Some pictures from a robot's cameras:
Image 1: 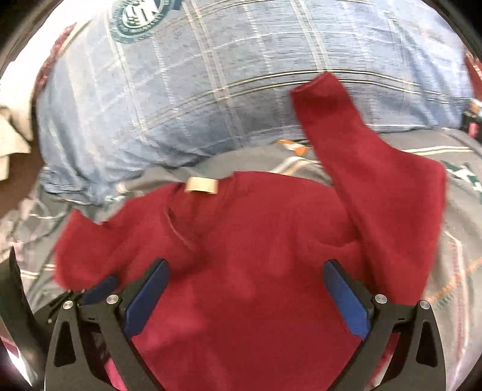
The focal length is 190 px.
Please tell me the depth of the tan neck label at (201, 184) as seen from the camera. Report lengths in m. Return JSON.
{"estimate_m": 0.220}

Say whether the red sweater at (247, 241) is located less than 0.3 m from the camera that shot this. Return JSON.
{"estimate": true}

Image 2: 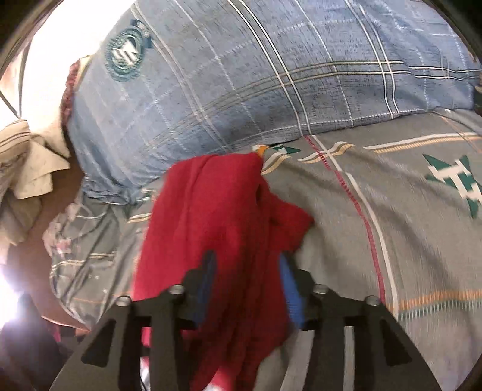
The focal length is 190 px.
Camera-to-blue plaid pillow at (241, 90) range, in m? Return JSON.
{"estimate_m": 0.249}

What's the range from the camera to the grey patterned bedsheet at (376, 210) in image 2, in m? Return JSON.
{"estimate_m": 0.139}

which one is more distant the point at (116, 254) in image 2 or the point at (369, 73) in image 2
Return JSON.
{"estimate": "point at (116, 254) in image 2"}

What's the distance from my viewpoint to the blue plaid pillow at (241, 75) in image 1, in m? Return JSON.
{"estimate_m": 0.219}

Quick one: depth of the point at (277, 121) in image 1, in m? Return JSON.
{"estimate_m": 0.263}

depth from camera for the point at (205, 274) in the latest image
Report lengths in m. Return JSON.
{"estimate_m": 0.096}

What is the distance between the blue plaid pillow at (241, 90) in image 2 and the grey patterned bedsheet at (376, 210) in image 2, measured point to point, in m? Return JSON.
{"estimate_m": 0.250}

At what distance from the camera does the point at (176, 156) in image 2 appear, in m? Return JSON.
{"estimate_m": 0.378}

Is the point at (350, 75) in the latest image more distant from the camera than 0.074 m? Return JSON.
{"estimate": true}

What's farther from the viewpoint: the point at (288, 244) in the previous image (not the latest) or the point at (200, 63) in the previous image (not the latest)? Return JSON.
{"estimate": "point at (200, 63) in the previous image (not the latest)"}

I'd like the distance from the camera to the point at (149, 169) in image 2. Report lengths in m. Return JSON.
{"estimate_m": 0.419}

